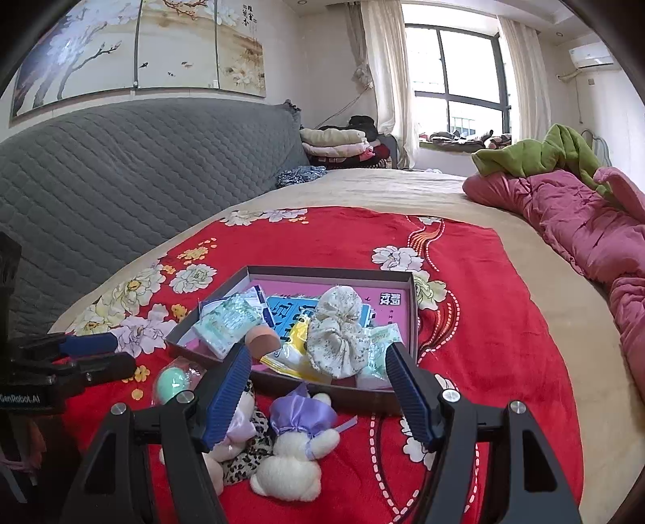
distance camera to the purple bow located at (302, 414): 18.8cm
farther one between the spot at pixel (441, 235) and the spot at pixel (332, 90): the spot at pixel (332, 90)
depth to the spot at pixel (463, 369): 24.2cm
the spot at pixel (284, 91) z-depth: 175.5cm
spatial distance the purple bow located at (302, 414) to the spot at pixel (284, 91): 245.3cm
